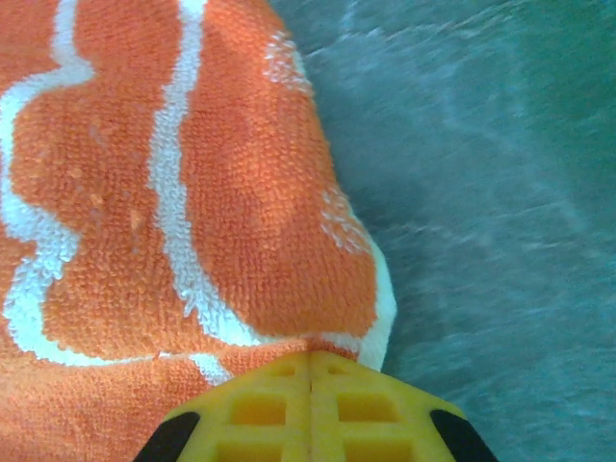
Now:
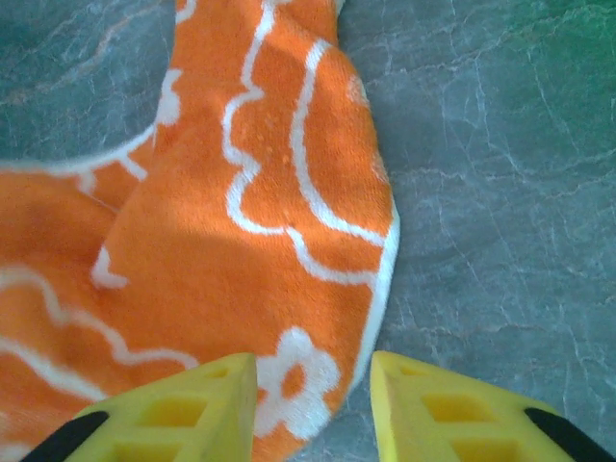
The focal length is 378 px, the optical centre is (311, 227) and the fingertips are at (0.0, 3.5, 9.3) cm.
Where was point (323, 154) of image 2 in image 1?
[223, 200]
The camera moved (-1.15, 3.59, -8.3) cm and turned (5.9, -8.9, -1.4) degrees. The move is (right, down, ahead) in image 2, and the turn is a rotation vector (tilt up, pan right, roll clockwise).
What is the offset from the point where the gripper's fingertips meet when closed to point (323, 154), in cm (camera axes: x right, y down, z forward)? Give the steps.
Match in image 1: (223, 200)
Lens distortion: small
Without the rotation = (223, 200) rotated by (-5.9, 8.9, 1.4) degrees = (284, 238)
Parallax in y = 238 − 154 = 84 px
Pixels from centre = 238 − 227 = 11 px
Depth = (focal length × move down − pixels from centre × move ahead) / parallax = (378 × 3.59 − 11 × (-8.3)) / 84 = (1357.02 − (-91.3)) / 84 = 1448.32 / 84 = 17.2 cm
Right of the camera = (x − centre x) × depth / focal length = (323 − 311) × 17.2 / 378 = 0.5 cm
Down from the camera = (y − centre y) × depth / focal length = (154 − 227) × 17.2 / 378 = -3.3 cm
Offset = (right, down, depth) − fingertips = (0.5, -3.3, 17.2) − (0.0, 3.5, 9.3) = (0.5, -6.8, 7.9) cm
Would the fingertips close on that exact spot? no
